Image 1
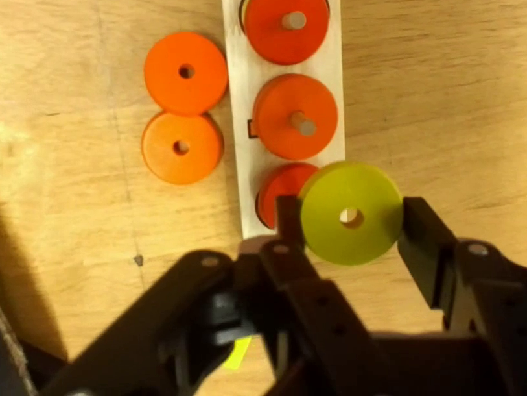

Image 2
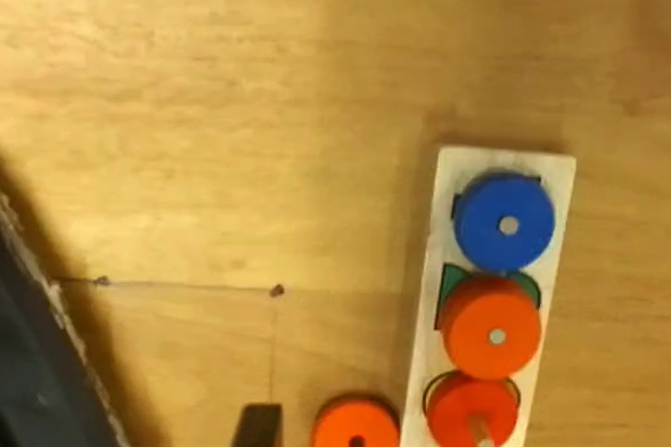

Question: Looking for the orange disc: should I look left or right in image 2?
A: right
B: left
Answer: A

